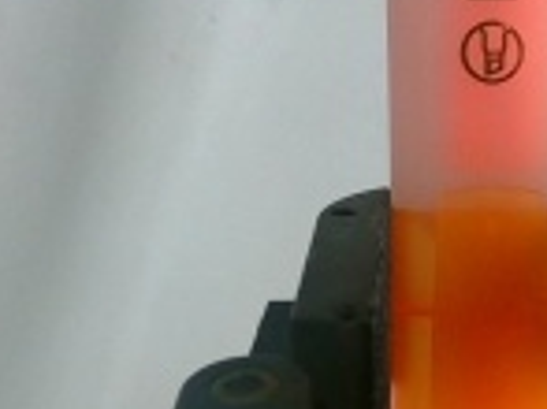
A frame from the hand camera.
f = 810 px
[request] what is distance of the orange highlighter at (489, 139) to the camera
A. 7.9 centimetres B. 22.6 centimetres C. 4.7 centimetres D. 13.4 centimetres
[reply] A
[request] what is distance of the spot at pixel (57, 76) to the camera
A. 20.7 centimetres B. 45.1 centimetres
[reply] A
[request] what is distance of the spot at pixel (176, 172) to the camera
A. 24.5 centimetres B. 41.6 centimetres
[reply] A
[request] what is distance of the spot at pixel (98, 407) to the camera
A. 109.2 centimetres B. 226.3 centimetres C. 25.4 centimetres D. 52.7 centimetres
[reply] C
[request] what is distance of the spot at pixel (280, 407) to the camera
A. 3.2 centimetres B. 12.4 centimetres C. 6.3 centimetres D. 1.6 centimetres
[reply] C
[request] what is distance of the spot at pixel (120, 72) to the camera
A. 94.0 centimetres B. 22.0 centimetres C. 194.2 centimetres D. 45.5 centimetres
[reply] B
